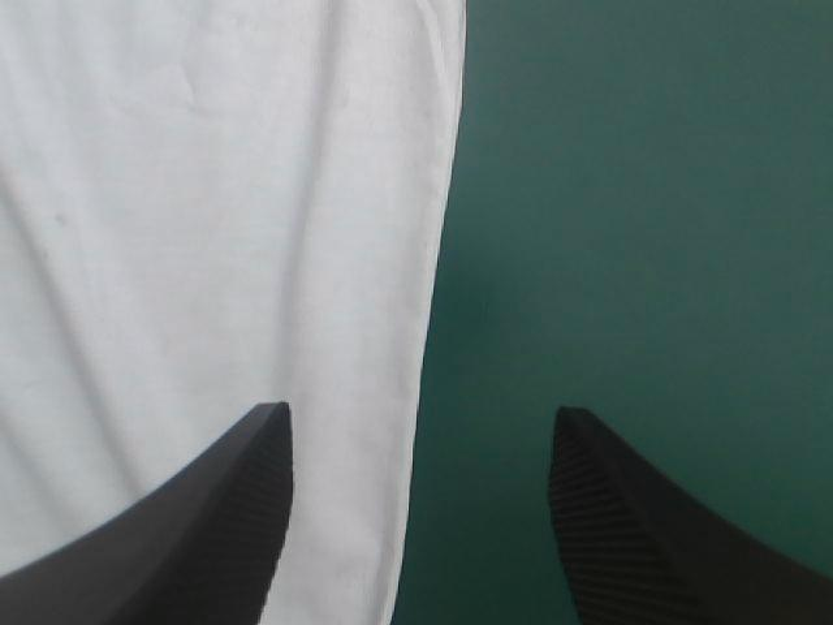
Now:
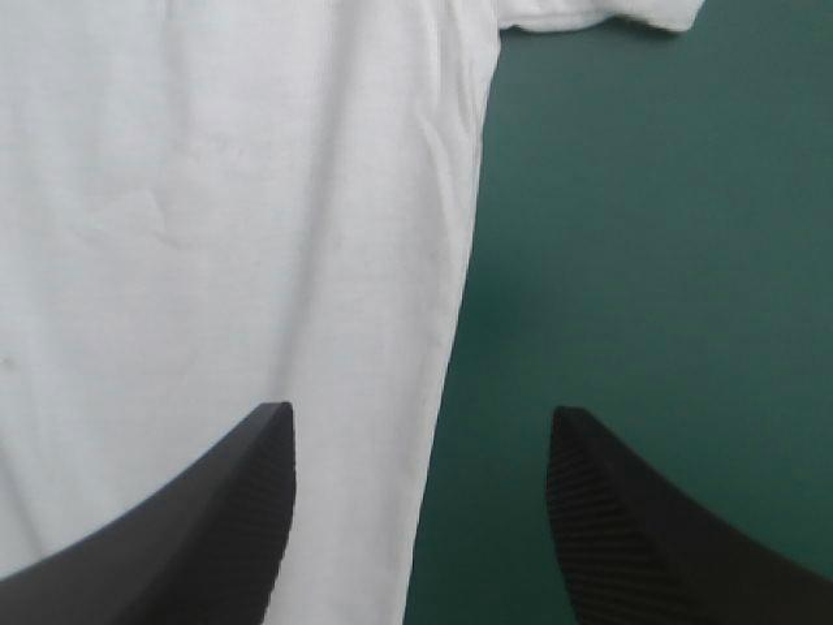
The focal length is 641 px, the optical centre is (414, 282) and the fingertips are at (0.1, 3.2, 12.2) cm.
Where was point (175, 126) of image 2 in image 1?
[199, 5]
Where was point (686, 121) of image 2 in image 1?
out of view
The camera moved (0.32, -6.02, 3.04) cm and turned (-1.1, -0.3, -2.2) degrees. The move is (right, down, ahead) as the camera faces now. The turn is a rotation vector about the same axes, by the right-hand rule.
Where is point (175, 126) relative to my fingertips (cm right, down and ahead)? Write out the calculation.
In image 1: (199, 5)
Lens distortion: small
Corrected for the turn = (199, 5) rotated by (1.1, 0.3, 2.2) degrees = (212, -17)
Parallax in y = -17 - 126 = -143 px
Pixels from centre = -17 - 282 = -299 px
Depth = (focal length * move down - pixels from centre * move ahead) / parallax = (641 * (-6.02) - (-299) * 3.04) / (-143) = (-3858.82 - (-908.96)) / (-143) = -2949.86 / (-143) = 20.6 cm
Right of the camera = (x - centre x) * depth / focal length = (175 - 414) * 20.6 / 641 = -7.7 cm
Down from the camera = (y - centre y) * depth / focal length = (126 - 282) * 20.6 / 641 = -5.0 cm
From the fingertips = (right, down, depth) - fingertips = (-7.7, -5.0, 20.6) - (0.1, 3.2, 12.2) = (-7.8, -8.2, 8.4) cm
Between the fingers? no
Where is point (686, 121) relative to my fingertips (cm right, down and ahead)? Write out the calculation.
In image 1: out of view, so can't triangulate
Estimated depth ~ 21.1 cm
Right of the camera = (x - centre x) * depth / focal length = (686 - 414) * 21.1 / 641 = 9.0 cm
Down from the camera = (y - centre y) * depth / focal length = (121 - 282) * 21.1 / 641 = -5.3 cm
From the fingertips = (right, down, depth) - fingertips = (9.0, -5.3, 21.1) - (0.1, 3.2, 12.2) = (8.9, -8.5, 8.9) cm
Between the fingers? no
